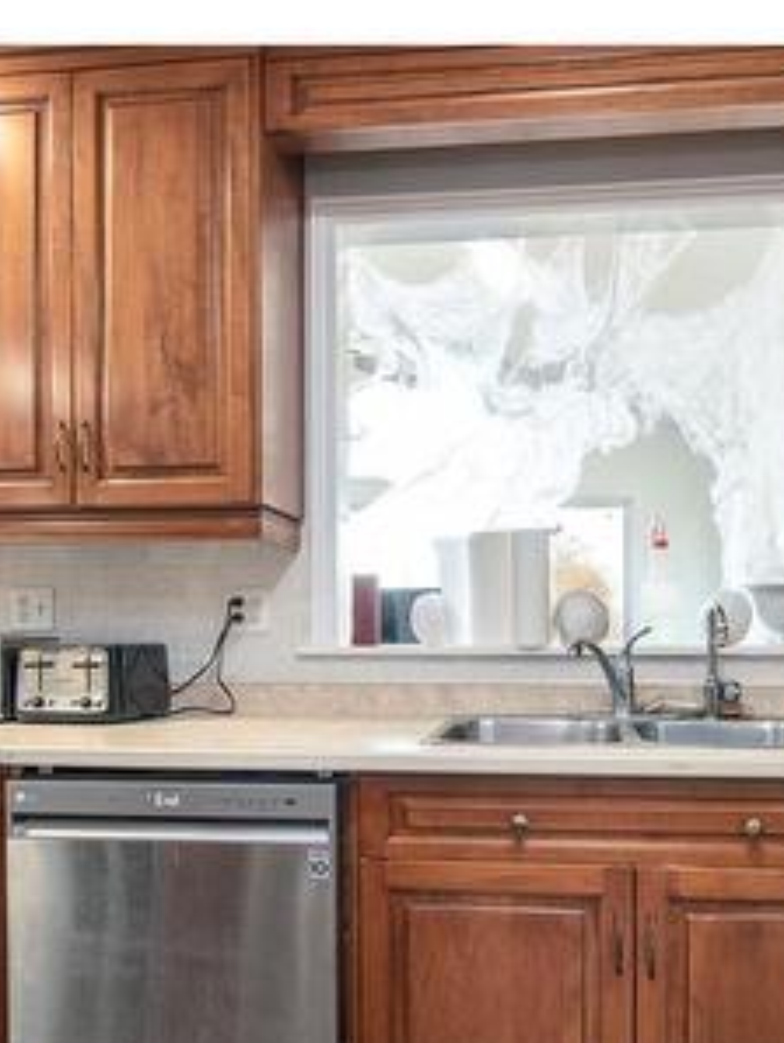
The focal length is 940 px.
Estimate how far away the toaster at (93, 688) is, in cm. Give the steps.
Opposite edges: (14, 683), (171, 683)
Physical size: about 32.9 cm
Size in the image = 171 - 14 = 157 px
Distance = focal length * physical size / size in the image = 940 * 32.9 / 157 = 197.0 cm
